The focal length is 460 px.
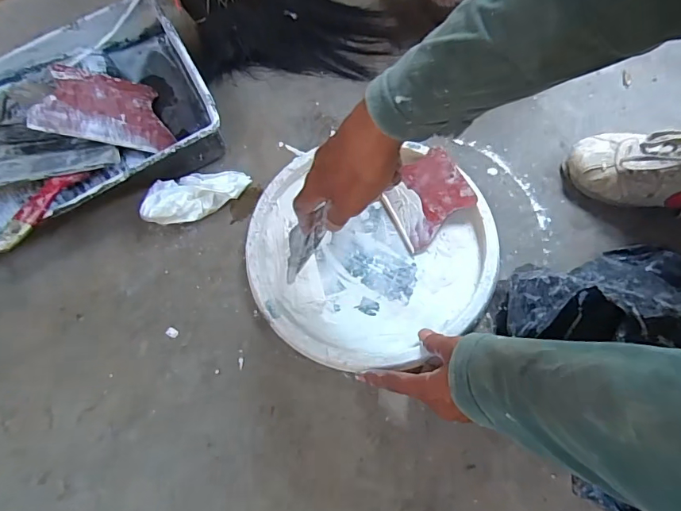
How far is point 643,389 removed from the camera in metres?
0.284

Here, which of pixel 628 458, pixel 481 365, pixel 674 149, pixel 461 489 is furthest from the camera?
pixel 674 149

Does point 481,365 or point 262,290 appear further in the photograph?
point 262,290

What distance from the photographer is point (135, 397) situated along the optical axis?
51.1cm

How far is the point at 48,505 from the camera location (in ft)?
1.550

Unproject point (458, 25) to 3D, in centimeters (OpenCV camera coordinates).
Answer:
(7.5, -14.6, 28.9)

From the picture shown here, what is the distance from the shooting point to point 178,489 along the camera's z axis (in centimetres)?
47.1

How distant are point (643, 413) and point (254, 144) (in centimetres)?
52.7

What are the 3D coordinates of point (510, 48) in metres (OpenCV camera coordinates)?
(0.102, -0.124, 0.273)

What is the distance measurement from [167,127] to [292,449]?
45.7 centimetres

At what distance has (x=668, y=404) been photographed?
0.876 ft

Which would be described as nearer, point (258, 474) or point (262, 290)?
point (258, 474)

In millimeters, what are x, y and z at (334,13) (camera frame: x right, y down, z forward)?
(-9, -374, 704)

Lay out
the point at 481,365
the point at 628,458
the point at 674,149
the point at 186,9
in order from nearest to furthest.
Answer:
the point at 628,458
the point at 481,365
the point at 674,149
the point at 186,9

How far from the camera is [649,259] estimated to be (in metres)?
0.514

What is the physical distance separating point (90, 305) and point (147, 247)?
96mm

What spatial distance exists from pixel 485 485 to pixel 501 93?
1.235ft

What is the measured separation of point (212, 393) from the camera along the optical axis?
1.673 feet

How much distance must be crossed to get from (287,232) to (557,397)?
0.342 metres

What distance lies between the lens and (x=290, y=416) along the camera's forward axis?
0.499m

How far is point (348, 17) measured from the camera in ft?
2.320

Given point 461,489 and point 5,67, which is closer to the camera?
point 461,489

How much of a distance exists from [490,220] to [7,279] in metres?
0.595
